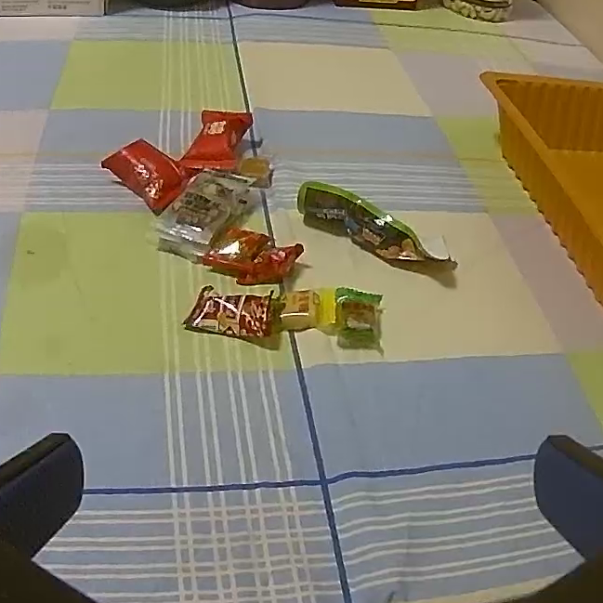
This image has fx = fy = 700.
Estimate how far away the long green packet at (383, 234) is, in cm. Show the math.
True size ≈ 11.8 cm
Opposite edges: (299, 192), (452, 269)
Size in the image = √((452 − 299)² + (269 − 192)²) = 171 px
Distance = focal length × true size ÷ size in the image = 700 × 11.8 ÷ 171 = 48.3 cm
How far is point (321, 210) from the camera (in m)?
0.473
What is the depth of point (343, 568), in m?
0.304
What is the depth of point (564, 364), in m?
0.416
